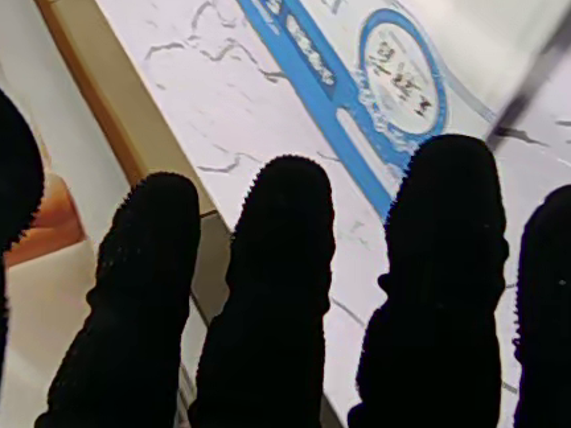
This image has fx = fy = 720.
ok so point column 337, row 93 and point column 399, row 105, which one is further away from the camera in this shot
Farther: point column 337, row 93

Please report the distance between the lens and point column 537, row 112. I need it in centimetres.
17.5 cm or so.

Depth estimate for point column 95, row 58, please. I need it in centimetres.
It's roughly 82.7 cm from the lens.

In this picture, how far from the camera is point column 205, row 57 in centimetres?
Estimated at 39.4 cm.

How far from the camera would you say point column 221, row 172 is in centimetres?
It's roughly 45.6 cm from the lens.

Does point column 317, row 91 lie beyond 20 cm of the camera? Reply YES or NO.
YES

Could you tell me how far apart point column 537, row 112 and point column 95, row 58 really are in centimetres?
Straight line: 72.9 cm.

